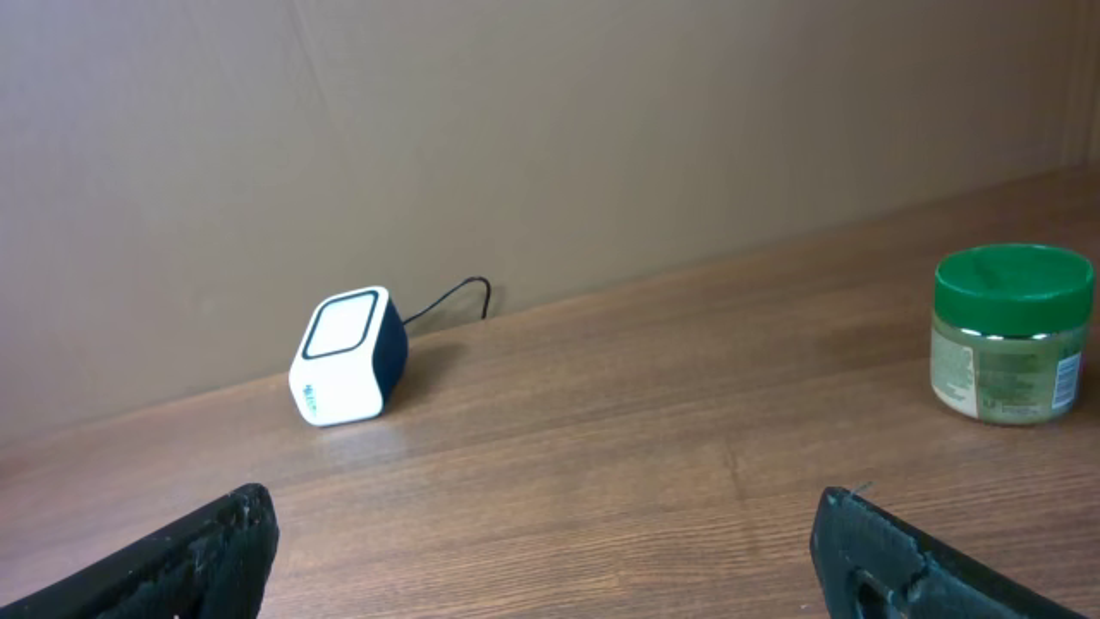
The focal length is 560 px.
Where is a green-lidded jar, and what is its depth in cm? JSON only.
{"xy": [1014, 289], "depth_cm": 28.3}
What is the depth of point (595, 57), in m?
0.541
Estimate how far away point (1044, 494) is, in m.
0.268
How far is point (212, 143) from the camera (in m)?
0.582
